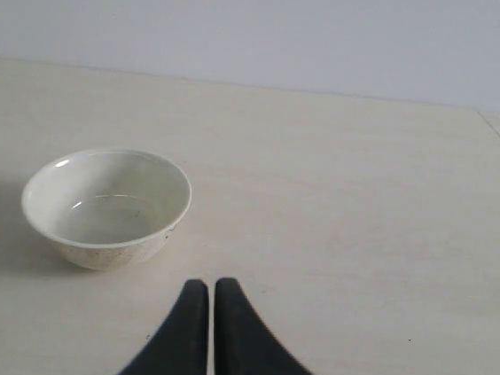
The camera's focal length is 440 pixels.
Input: Horizontally speaking, is the white bowl located at (107,207) right of the tool tip?
A: No
B: Yes
Output: A
Input: Distance the end effector must still advance to draw level with the white bowl located at (107,207)?
A: 26.9cm
B: 16.7cm
C: 69.7cm
D: 43.3cm
Output: A
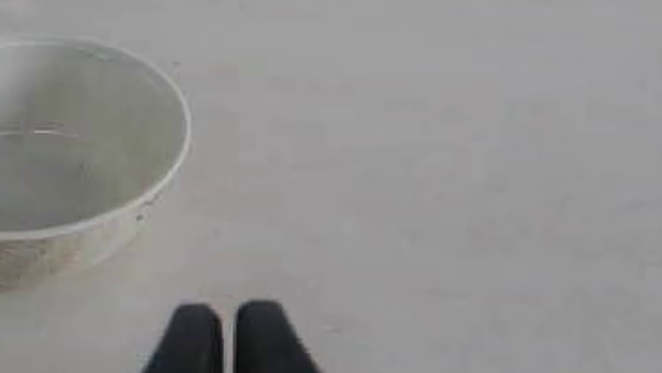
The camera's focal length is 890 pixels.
Input: Horizontally speaking, is the white bowl located at (17,155) right of the tool tip?
A: No
B: Yes
Output: A
Input: Distance the end effector must still advance to draw level with the white bowl located at (17,155)?
A: 15.2cm
B: 27.0cm
Output: B
